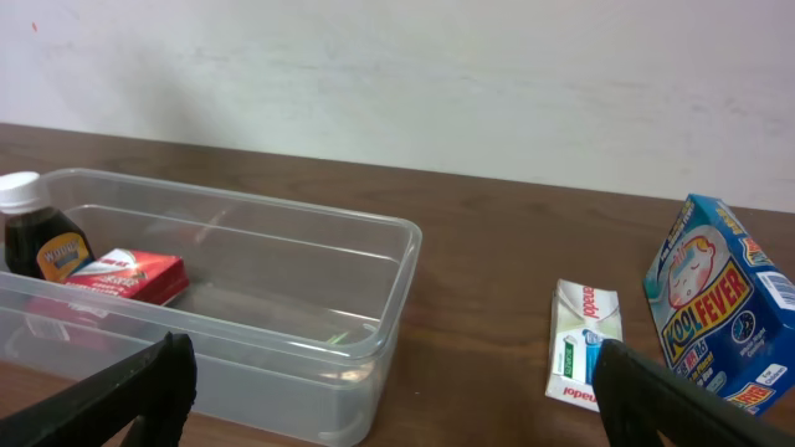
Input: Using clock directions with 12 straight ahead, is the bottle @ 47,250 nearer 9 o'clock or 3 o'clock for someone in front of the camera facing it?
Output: 3 o'clock
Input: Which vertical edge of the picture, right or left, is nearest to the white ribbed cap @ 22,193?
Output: Left
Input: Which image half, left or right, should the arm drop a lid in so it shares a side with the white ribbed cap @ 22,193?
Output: Left
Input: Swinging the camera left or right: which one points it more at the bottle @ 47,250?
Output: Left
